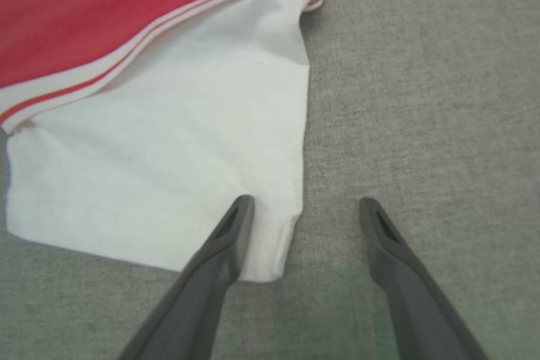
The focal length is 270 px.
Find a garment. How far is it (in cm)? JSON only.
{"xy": [144, 143], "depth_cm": 11.0}
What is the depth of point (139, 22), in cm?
12.0
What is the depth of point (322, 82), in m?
0.11
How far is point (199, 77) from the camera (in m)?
0.11
